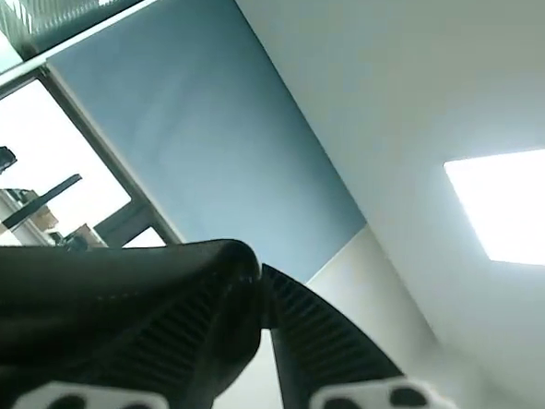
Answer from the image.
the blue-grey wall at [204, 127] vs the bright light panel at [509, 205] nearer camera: the bright light panel
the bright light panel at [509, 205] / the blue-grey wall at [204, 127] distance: 1.4 meters
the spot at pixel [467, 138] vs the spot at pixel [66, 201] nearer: the spot at pixel [467, 138]
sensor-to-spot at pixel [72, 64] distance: 1.9 meters
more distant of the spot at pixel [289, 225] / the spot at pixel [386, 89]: the spot at pixel [289, 225]
